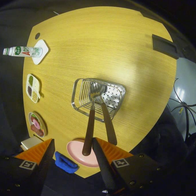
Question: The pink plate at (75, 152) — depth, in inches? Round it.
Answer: 14 inches.

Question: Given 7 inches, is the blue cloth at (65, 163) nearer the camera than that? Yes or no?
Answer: No.

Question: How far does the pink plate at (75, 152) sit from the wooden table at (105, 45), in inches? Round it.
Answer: 19 inches.

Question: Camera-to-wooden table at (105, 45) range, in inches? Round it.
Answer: 9 inches.

